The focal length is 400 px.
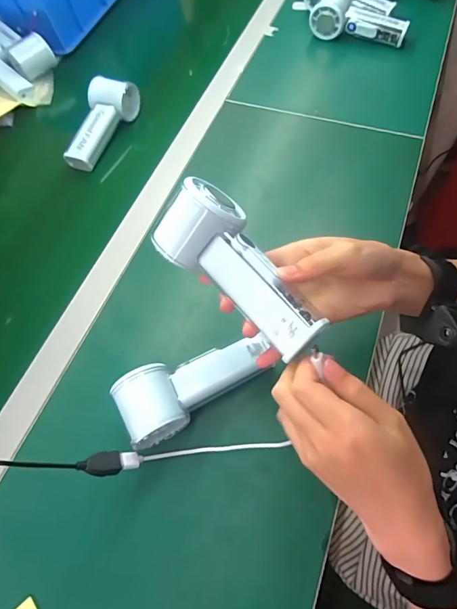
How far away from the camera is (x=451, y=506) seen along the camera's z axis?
0.359m

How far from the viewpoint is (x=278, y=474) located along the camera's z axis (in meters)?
0.374

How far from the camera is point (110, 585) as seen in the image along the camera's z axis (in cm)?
35.6

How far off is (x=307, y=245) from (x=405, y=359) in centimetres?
33.7

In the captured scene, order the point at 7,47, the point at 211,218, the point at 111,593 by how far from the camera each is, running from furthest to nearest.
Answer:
the point at 7,47
the point at 111,593
the point at 211,218

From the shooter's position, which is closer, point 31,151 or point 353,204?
point 353,204

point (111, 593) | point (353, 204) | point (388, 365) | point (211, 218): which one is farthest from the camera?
point (388, 365)

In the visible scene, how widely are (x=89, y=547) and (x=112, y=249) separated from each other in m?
0.325

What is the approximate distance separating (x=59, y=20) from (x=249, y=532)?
0.821 meters

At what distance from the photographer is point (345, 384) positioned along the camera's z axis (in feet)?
0.853

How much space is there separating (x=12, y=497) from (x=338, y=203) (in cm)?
47.6

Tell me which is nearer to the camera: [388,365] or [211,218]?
[211,218]

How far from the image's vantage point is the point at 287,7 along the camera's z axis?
0.696 metres

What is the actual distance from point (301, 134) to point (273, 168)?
0.237ft

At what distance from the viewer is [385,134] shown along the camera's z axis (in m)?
0.537

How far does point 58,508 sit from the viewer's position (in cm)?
38.0

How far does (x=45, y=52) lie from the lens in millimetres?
642

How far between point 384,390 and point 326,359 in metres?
0.338

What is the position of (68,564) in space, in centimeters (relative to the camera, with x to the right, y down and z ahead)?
(-13.4, 21.6, 36.3)

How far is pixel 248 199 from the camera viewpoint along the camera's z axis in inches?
20.33

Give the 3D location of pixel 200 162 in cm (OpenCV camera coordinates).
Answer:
(-3.8, -19.7, 53.0)

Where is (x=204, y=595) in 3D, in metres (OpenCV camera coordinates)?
(-0.019, 0.236, 0.353)

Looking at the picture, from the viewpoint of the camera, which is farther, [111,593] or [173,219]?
[111,593]
